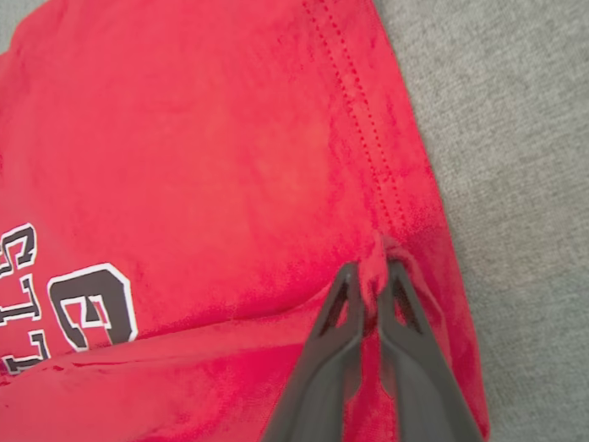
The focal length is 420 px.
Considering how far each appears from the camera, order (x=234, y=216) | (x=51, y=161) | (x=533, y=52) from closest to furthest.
(x=533, y=52) → (x=234, y=216) → (x=51, y=161)

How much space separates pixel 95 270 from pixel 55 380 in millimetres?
64

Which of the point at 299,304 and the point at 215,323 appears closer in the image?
the point at 299,304

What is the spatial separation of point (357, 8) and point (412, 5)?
0.65 inches

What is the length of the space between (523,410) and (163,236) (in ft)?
0.47

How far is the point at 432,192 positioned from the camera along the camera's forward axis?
0.12m

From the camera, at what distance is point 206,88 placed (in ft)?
0.52

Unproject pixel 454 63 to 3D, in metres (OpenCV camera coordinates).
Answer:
(0.045, -0.045, 0.115)

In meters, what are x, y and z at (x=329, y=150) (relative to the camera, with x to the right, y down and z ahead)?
(0.011, -0.022, 0.133)

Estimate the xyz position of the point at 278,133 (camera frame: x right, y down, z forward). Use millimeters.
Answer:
(-5, -29, 143)

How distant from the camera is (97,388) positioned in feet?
0.66

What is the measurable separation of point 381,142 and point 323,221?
0.102 feet

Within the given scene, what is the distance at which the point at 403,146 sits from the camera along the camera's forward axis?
0.12 metres

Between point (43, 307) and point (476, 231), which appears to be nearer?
point (476, 231)

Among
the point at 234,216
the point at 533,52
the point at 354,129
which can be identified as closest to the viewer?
the point at 533,52

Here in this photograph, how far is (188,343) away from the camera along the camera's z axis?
16.7 centimetres

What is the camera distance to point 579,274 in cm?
10.2

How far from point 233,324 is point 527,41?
13.1 cm

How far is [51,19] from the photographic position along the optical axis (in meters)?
0.21

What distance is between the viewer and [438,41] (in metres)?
0.12

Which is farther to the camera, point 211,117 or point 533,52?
point 211,117

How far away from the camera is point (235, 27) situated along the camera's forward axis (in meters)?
0.15

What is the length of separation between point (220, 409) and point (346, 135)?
0.385 ft
